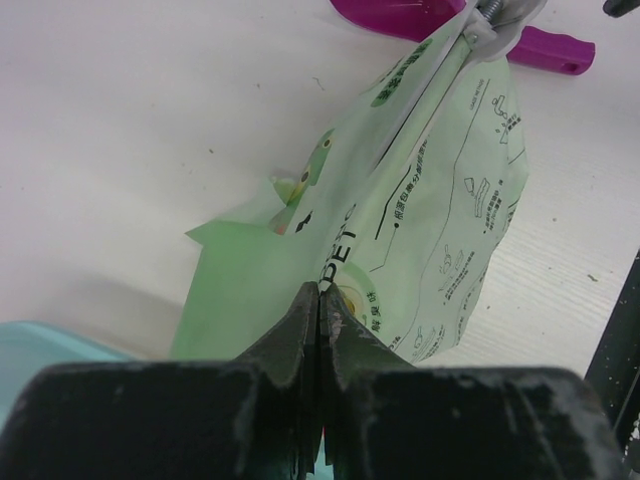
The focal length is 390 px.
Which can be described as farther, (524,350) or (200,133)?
(200,133)

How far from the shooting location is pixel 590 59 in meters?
0.312

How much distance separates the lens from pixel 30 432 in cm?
3.1

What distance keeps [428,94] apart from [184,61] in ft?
1.056

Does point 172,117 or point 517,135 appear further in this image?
point 172,117

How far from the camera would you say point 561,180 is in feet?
1.066

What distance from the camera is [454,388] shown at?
1.26 inches

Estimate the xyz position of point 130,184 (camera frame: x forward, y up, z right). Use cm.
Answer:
(38.2, 5.4, -18.5)

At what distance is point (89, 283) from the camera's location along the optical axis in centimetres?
37.8

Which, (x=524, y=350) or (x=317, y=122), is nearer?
(x=524, y=350)

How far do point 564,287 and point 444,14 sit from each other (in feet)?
0.800

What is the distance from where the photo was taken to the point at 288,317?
0.106 metres

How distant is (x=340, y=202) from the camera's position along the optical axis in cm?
16.2

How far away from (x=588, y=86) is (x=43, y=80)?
0.526 metres

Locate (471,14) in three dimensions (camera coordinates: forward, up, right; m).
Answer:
(0.141, 0.082, 0.055)

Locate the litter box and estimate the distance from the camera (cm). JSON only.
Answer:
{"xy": [38, 350], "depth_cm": 27.5}

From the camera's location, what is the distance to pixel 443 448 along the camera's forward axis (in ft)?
0.096

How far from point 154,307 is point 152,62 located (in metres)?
0.243
